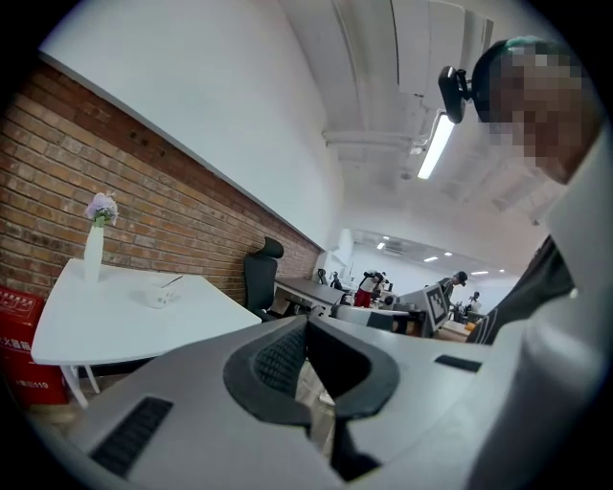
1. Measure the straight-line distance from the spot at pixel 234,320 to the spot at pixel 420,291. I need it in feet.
2.2 ft
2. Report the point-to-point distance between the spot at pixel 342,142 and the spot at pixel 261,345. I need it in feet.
8.1 ft
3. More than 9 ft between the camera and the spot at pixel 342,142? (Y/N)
N
